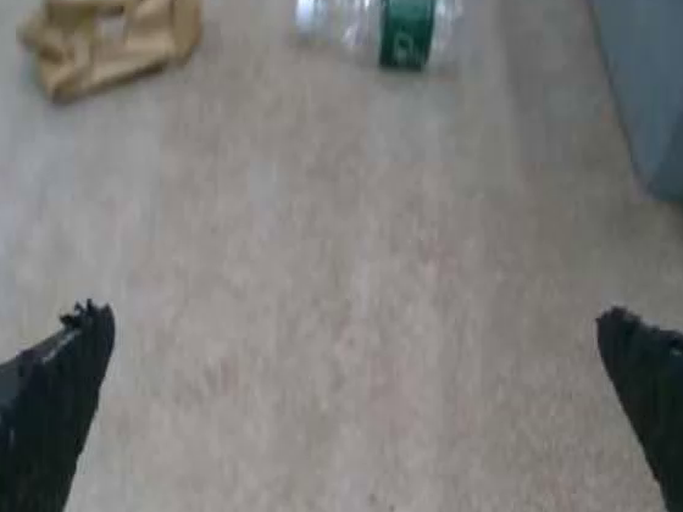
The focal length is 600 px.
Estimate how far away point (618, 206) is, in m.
0.557
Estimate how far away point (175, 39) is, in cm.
59.1
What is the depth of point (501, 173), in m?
0.565
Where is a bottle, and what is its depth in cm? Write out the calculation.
Pixel: (395, 24)
Edge pixels: (295, 17), (457, 31)
Apparent size = √((457 − 295)² + (31 − 17)²) = 163 px
Real size ≈ 16.8 cm
Depth = focal length × real size ÷ apparent size = 600 × 16.8 ÷ 163 = 61.8 cm
